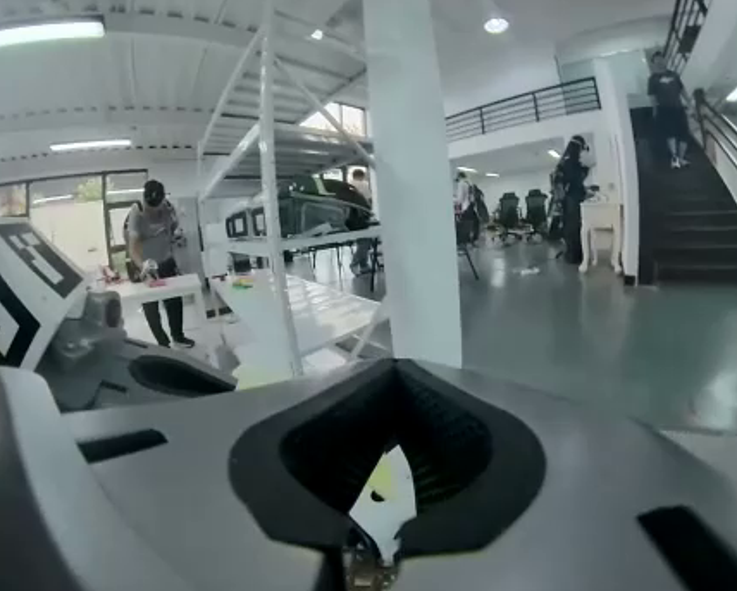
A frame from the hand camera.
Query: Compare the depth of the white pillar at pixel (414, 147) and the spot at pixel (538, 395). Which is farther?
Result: That's the white pillar at pixel (414, 147).
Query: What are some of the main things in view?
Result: people, tables, office chairs, metal shelving, a pillar, a staircase
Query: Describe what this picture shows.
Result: A wide-angle view over a grey gripper shows a bright, white-walled workspace with several people, tables, shelving and a dark staircase.
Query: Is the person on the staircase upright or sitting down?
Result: upright
